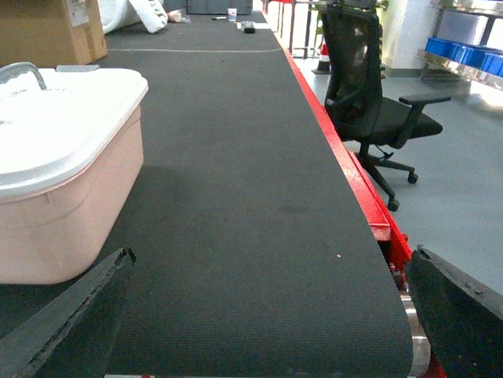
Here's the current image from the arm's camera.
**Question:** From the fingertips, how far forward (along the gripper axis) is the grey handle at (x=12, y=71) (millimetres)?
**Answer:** Approx. 312 mm.

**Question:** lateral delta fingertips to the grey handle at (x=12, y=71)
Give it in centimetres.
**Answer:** Roughly 26.6 cm to the left.

